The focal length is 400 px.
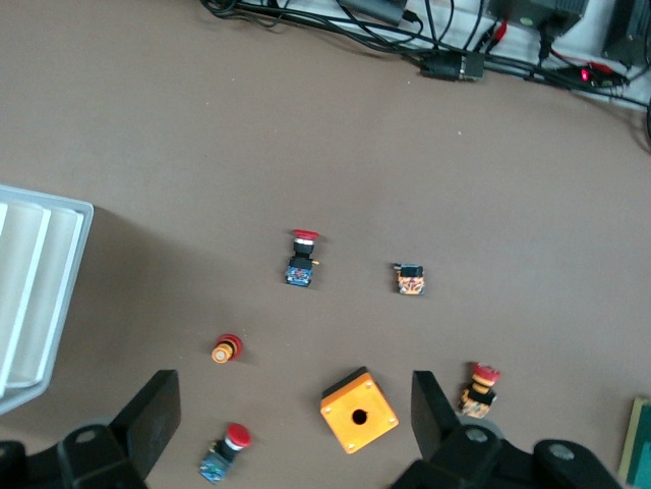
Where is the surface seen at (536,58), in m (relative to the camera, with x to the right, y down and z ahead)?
(0.307, -0.281, 0.577)

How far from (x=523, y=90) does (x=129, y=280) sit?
64.3cm

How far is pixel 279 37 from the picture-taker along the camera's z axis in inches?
22.70

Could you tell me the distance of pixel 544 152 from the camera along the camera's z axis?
1.894 feet

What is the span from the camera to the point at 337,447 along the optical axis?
1.900ft

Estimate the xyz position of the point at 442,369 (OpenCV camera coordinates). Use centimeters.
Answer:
(16.9, 17.7, 57.9)

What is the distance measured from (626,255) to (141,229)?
71.7cm

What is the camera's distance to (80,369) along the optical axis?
1.895 ft

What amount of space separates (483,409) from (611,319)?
237mm

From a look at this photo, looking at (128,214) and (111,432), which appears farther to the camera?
(128,214)

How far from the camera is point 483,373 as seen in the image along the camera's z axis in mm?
552

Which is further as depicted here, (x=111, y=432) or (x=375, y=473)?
(x=375, y=473)

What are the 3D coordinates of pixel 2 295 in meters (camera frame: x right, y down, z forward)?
(-0.389, 0.056, 0.467)

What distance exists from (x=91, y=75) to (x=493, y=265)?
65.6cm

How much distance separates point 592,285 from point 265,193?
1.646ft

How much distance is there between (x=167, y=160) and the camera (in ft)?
1.891

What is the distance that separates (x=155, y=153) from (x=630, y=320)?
74.4 centimetres

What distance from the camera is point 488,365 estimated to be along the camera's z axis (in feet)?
1.900

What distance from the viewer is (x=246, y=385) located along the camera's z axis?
1.898 ft

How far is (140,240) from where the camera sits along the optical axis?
1.893 ft

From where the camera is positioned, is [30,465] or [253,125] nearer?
[30,465]
